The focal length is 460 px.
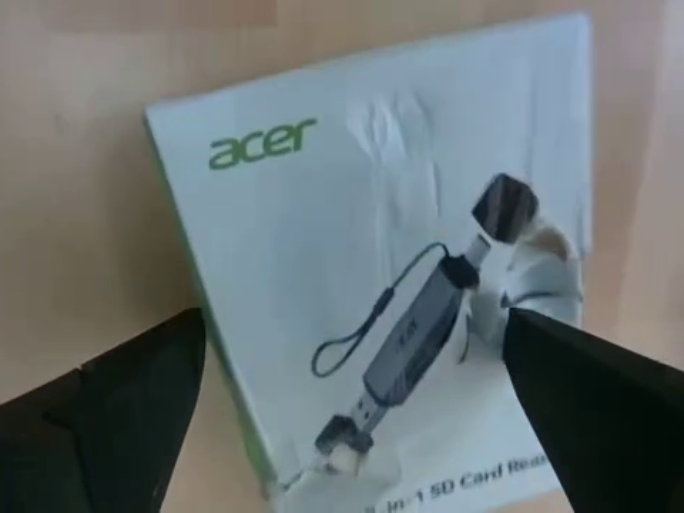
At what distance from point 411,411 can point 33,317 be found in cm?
8.9

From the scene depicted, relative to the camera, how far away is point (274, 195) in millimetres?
88

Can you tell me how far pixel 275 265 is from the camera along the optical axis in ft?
0.304

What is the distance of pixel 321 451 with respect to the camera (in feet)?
0.359

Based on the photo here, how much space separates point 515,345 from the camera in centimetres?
10.3

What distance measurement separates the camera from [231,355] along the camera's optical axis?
3.83 inches

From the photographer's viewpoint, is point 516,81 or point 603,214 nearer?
point 516,81

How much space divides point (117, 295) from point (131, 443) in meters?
0.042

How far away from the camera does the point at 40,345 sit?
103mm

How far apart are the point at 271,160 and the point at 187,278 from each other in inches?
1.47

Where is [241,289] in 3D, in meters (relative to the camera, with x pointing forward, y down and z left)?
(0.093, 0.007, 0.020)

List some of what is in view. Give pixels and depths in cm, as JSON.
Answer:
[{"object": "white square packet", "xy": [365, 257], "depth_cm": 9.6}]

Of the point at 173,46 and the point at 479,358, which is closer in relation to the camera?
the point at 173,46

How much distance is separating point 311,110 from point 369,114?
0.011 meters

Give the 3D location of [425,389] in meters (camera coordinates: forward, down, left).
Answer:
(0.110, 0.031, -0.019)

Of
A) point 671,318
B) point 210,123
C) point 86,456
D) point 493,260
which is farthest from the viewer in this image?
point 671,318

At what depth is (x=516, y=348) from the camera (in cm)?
10.2

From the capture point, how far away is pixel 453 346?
0.354 ft
